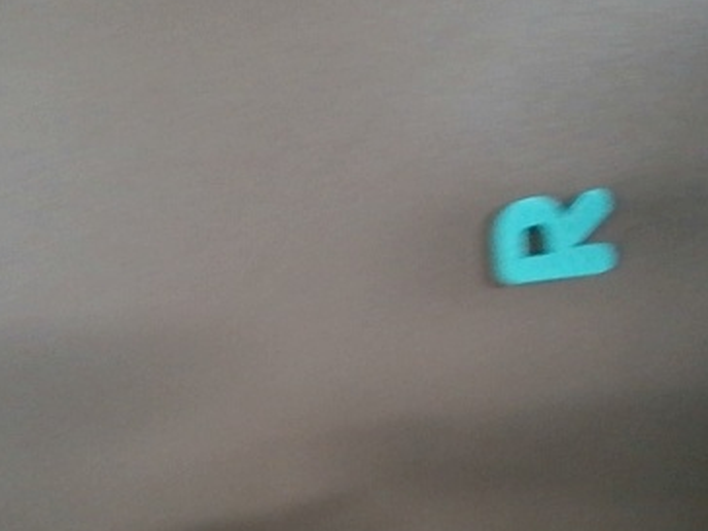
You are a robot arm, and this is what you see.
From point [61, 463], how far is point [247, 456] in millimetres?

59

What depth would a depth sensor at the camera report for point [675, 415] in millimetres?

240

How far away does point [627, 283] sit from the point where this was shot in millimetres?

237

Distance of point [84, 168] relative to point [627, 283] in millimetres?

170

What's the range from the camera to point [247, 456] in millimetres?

234

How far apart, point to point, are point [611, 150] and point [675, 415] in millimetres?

86

